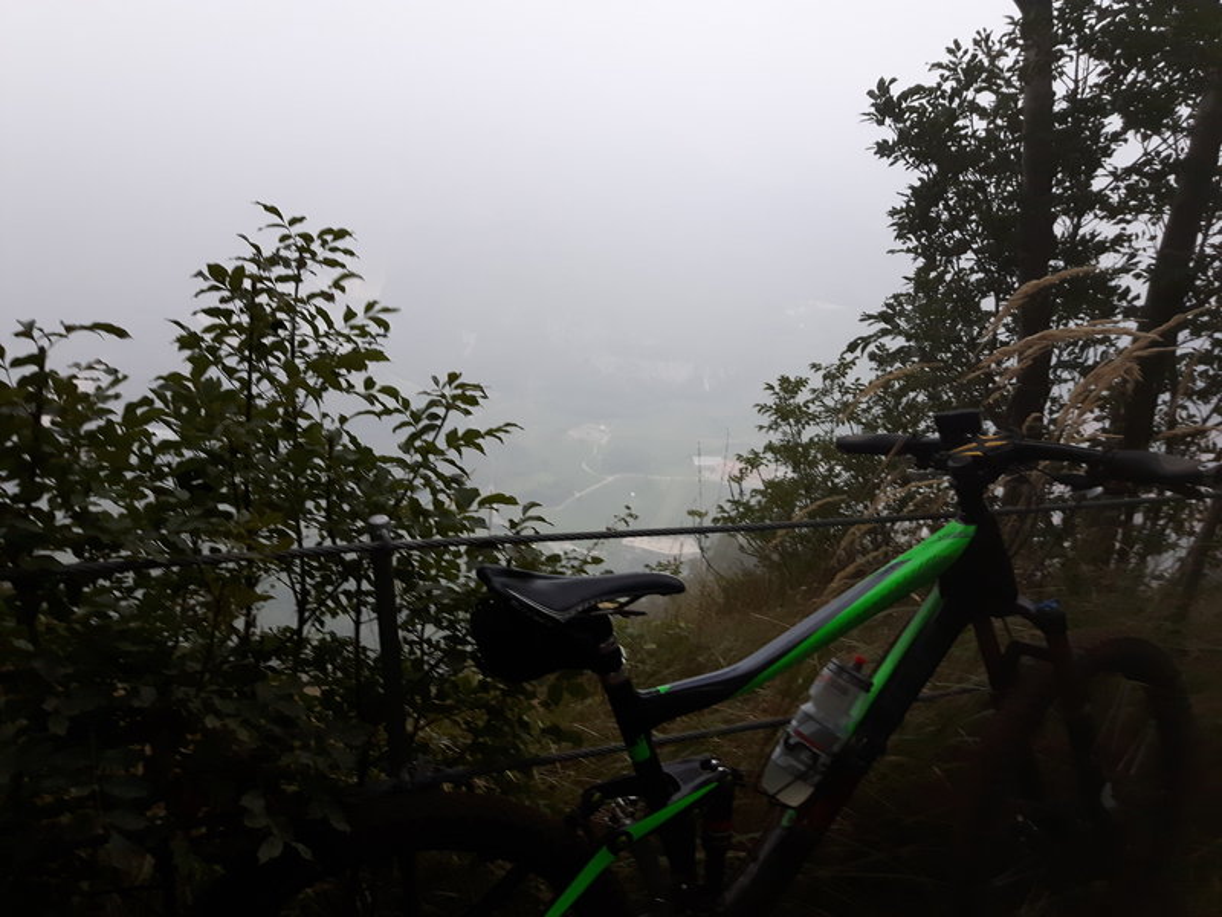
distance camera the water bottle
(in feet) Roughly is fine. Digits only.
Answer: 5
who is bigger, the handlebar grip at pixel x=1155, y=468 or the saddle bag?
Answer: saddle bag
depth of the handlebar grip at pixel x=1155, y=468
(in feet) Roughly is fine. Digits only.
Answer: 5
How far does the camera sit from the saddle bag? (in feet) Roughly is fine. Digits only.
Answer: 5
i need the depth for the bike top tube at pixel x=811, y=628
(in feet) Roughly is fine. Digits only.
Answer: 5
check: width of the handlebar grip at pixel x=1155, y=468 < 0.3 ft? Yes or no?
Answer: Yes.
